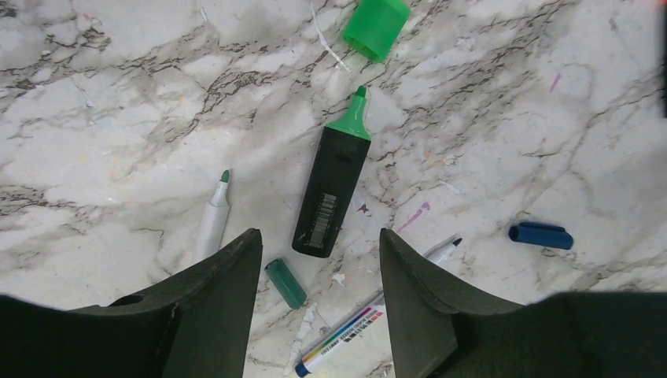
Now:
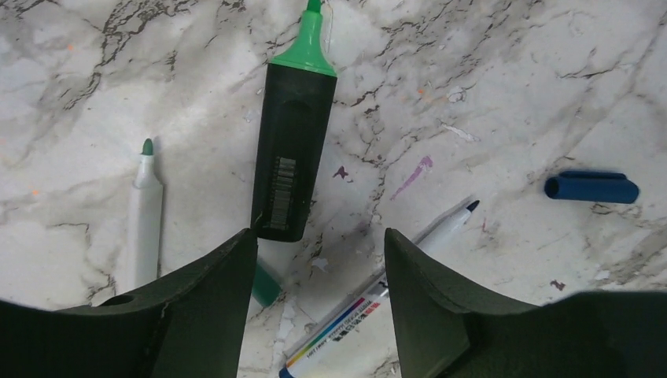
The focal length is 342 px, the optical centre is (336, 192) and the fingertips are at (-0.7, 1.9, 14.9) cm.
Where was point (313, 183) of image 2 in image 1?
[344, 214]
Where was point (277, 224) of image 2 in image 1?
[315, 243]
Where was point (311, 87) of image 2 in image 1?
[354, 146]
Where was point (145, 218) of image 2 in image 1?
[214, 230]
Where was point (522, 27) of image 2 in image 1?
[497, 119]
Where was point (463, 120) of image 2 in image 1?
[454, 178]
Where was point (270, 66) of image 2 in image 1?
[326, 129]
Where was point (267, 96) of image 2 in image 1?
[321, 149]
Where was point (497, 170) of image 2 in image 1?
[476, 217]
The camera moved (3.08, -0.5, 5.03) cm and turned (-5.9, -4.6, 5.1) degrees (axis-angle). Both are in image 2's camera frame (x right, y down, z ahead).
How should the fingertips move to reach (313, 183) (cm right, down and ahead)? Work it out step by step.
Match in image 1: (344, 214)
Lens distortion: small
With the camera's turn undone = (344, 214) rotated by (5.9, 4.6, -5.1) degrees = (372, 177)
Shift in x = 372 - 313 = 59 px
Pixels from centre = 372 - 336 = 36 px
Depth = (focal length · move right - pixels from centre · move ahead) / shift = (342 · 3.08 - 36 · 5.03) / 59 = (1053.36 - 181.08) / 59 = 872.28 / 59 = 14.8 cm
Right of the camera = (x - centre x) · depth / focal length = (313 - 336) · 14.8 / 342 = -1.0 cm
Down from the camera = (y - centre y) · depth / focal length = (183 - 192) · 14.8 / 342 = -0.4 cm
From the fingertips = (right, down, depth) - fingertips = (-1.0, -0.4, 14.8) - (-0.7, 1.9, 14.9) = (-0.3, -2.3, -0.1) cm
Between the fingers? no
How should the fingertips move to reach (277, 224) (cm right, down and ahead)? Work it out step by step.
Match in image 1: (315, 243)
Lens distortion: small
With the camera's turn undone = (315, 243) rotated by (5.9, 4.6, -5.1) degrees = (346, 208)
Shift in x = 346 - 277 = 69 px
Pixels from centre = 346 - 336 = 10 px
Depth = (focal length · move right - pixels from centre · move ahead) / shift = (342 · 3.08 - 10 · 5.03) / 69 = (1053.36 - 50.3) / 69 = 1003.06 / 69 = 14.5 cm
Right of the camera = (x - centre x) · depth / focal length = (277 - 336) · 14.5 / 342 = -2.5 cm
Down from the camera = (y - centre y) · depth / focal length = (224 - 192) · 14.5 / 342 = 1.4 cm
From the fingertips = (right, down, depth) - fingertips = (-2.5, 1.4, 14.5) - (-0.7, 1.9, 14.9) = (-1.8, -0.5, -0.4) cm
Between the fingers? yes
